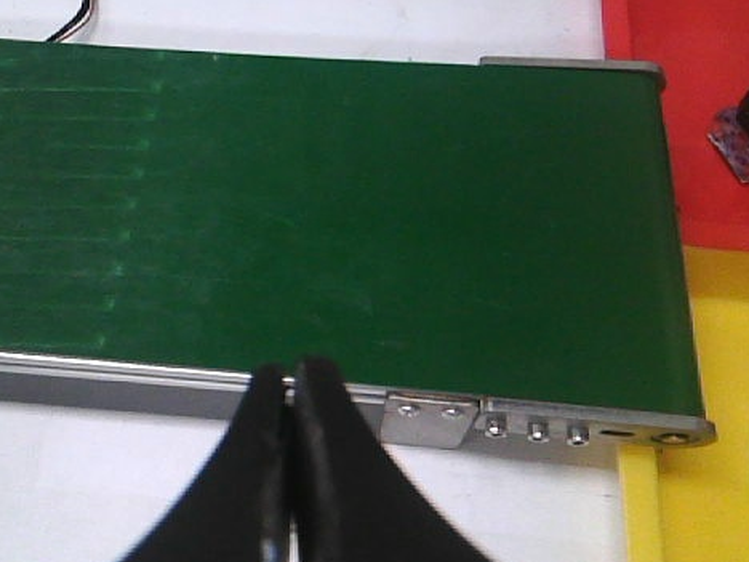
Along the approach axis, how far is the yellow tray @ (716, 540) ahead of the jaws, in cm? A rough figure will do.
Approximately 15 cm.
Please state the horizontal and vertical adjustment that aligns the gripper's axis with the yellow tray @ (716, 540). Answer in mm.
Right by 165 mm and down by 163 mm.
